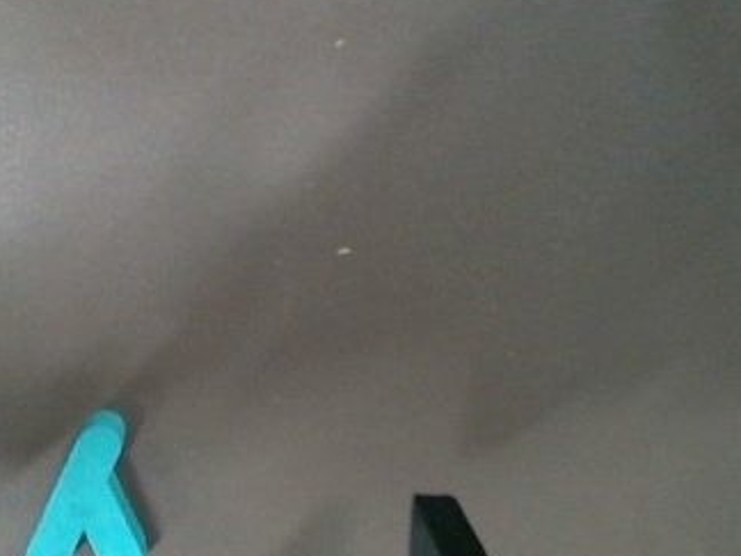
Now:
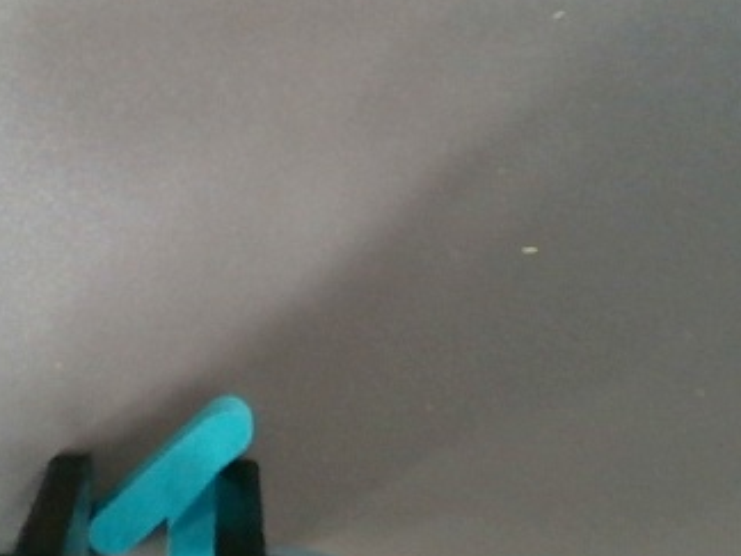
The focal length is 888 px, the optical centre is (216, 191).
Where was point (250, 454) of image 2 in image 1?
[128, 460]
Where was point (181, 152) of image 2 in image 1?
[29, 206]
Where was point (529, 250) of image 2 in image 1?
[344, 251]
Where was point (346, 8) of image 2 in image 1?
[155, 62]
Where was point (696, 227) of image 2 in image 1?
[490, 215]
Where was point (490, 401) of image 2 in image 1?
[331, 388]
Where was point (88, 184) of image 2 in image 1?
out of view
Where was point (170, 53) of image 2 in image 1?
[6, 122]
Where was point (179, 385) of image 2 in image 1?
[57, 409]
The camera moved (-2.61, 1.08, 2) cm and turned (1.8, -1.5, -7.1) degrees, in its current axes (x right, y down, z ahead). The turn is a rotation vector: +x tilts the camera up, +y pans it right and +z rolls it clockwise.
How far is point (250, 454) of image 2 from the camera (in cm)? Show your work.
In image 1: (128, 460)
Lens distortion: small
Corrected for the turn = (128, 460) rotated by (-1.8, 1.5, 7.1) degrees = (116, 478)
Disparity in x = 116 - 250 = -134 px
Pixels from centre = 116 - 216 = -100 px
Depth = (focal length * move right - pixels from centre * move ahead) / disparity = (888 * (-2.61) - (-100) * 2) / (-134) = (-2317.68 - (-200)) / (-134) = -2117.68 / (-134) = 15.8 cm
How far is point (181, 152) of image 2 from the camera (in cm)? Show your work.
In image 1: (29, 206)
Lens distortion: small
Corrected for the turn = (29, 206) rotated by (-1.8, 1.5, 7.1) degrees = (51, 212)
Disparity in x = 51 - 181 = -130 px
Pixels from centre = 51 - 216 = -165 px
Depth = (focal length * move right - pixels from centre * move ahead) / disparity = (888 * (-2.61) - (-165) * 2) / (-130) = (-2317.68 - (-330)) / (-130) = -1987.68 / (-130) = 15.3 cm
